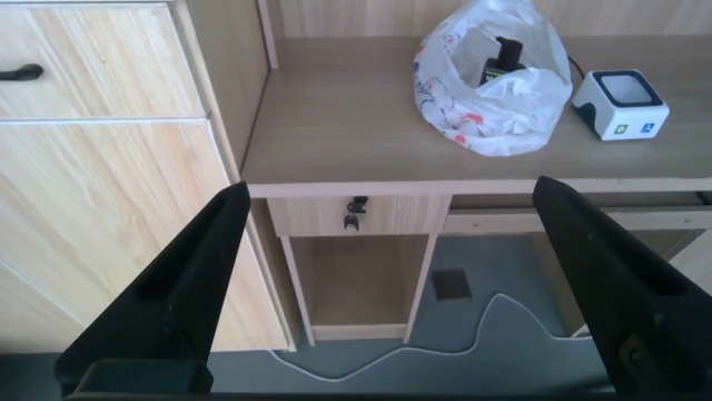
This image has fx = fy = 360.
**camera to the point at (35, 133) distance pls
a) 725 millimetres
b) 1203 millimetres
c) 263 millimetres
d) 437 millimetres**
d) 437 millimetres

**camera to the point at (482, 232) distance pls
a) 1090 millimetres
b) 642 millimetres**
b) 642 millimetres

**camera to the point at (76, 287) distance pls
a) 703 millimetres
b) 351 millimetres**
a) 703 millimetres

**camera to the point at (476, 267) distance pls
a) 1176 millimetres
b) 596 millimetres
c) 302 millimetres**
a) 1176 millimetres

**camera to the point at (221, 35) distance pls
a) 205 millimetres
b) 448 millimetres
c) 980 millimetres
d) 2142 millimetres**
b) 448 millimetres

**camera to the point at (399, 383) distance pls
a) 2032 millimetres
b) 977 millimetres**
b) 977 millimetres

